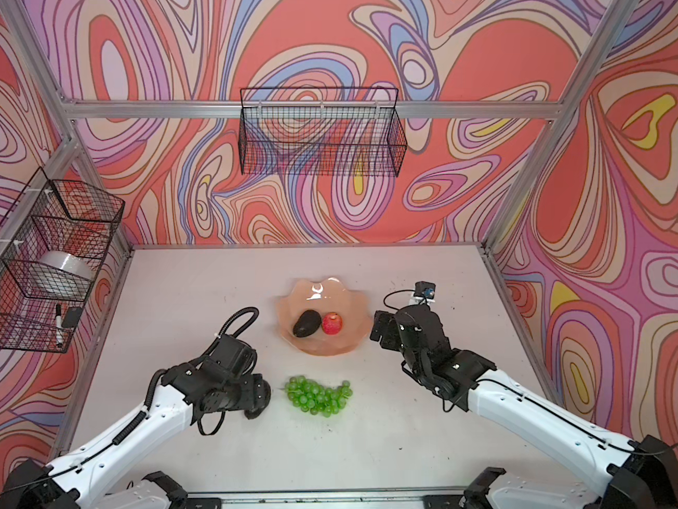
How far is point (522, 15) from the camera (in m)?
0.802
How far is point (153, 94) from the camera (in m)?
0.912
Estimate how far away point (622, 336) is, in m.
0.779
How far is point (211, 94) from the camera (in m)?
0.915
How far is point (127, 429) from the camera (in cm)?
47.6
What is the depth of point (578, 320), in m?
0.894
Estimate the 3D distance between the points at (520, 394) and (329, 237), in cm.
82.6
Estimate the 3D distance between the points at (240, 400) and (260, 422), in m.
0.166
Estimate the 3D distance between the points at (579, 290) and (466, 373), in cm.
52.6
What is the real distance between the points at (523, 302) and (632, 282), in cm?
36.5
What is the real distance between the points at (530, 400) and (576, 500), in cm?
14.0
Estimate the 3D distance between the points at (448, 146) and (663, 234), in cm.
51.1
